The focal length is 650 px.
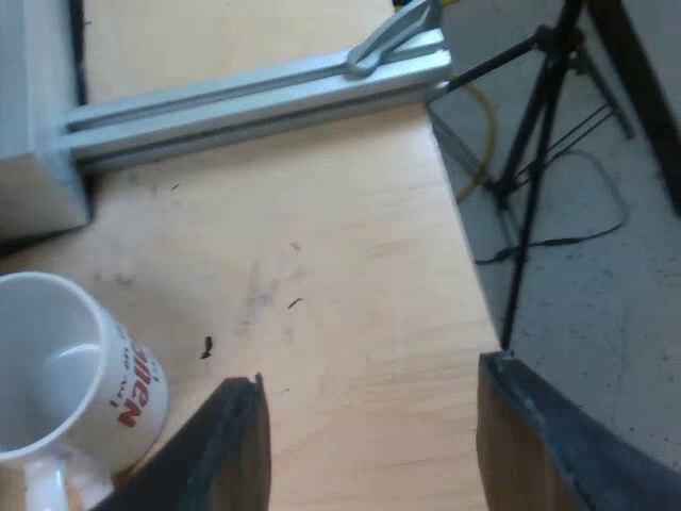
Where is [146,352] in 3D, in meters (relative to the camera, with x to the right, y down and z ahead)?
(-0.107, 0.045, 0.344)

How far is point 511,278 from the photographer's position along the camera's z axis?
1.185 m

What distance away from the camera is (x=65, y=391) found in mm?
357

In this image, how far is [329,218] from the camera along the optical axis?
0.407 meters

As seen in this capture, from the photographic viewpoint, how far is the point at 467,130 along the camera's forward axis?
1.361m

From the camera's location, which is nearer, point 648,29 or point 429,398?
point 429,398

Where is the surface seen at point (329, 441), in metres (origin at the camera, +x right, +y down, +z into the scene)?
(-0.011, 0.094, 0.353)

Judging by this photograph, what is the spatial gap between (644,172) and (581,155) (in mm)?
122

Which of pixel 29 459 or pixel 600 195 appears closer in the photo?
pixel 29 459

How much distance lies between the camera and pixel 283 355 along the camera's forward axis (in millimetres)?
373

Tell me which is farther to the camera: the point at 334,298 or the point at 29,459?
the point at 334,298

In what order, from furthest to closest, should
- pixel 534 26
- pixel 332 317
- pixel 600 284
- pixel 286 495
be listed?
1. pixel 534 26
2. pixel 600 284
3. pixel 332 317
4. pixel 286 495

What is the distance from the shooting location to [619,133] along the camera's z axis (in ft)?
4.339

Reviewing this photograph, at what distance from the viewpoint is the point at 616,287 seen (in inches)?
46.71

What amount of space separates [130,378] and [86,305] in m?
0.042

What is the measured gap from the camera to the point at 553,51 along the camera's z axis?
88.6cm

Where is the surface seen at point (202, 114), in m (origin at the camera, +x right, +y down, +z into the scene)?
(-0.091, -0.094, 0.401)

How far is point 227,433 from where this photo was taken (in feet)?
0.317

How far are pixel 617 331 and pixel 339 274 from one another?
2.968ft

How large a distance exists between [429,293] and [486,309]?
35 mm

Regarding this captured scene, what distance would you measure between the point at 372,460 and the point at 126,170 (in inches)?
9.47

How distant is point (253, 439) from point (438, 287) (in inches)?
11.25

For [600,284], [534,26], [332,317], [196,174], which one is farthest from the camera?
[534,26]
